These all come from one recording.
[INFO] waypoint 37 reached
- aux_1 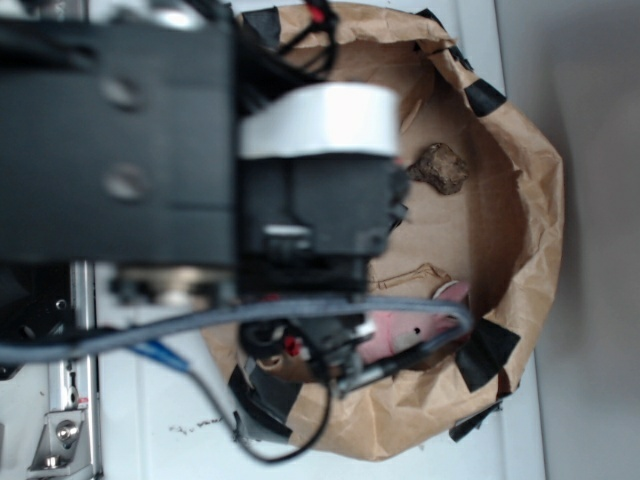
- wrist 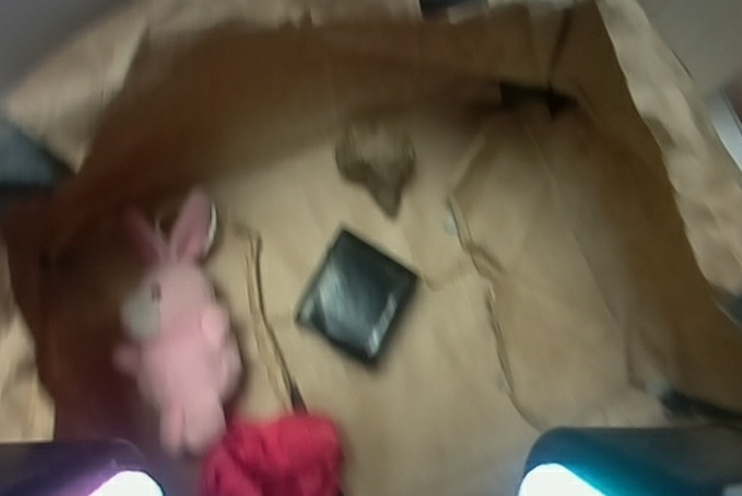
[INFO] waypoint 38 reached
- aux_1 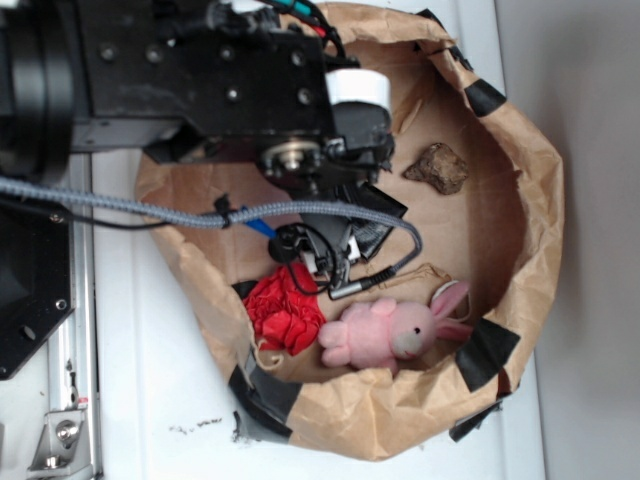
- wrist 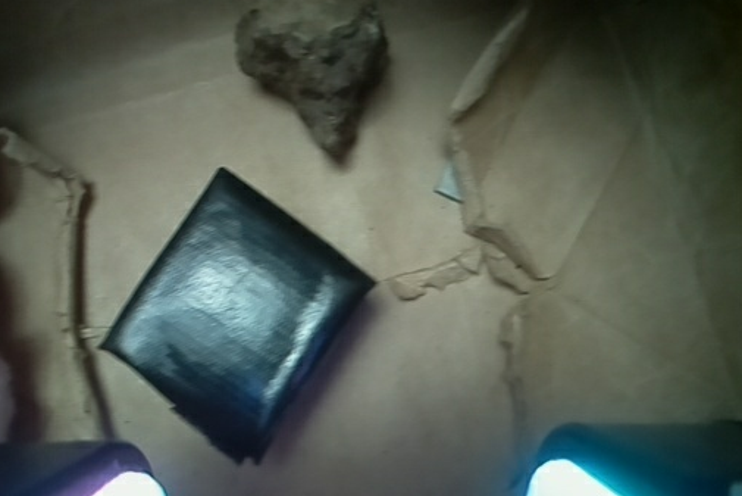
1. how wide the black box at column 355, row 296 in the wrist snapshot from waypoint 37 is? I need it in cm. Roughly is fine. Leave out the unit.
4
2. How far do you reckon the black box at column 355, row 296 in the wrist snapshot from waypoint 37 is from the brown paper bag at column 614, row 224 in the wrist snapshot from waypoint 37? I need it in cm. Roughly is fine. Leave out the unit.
13
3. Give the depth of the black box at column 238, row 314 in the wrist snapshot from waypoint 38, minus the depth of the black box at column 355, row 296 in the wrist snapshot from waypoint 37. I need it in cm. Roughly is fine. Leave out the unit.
-11
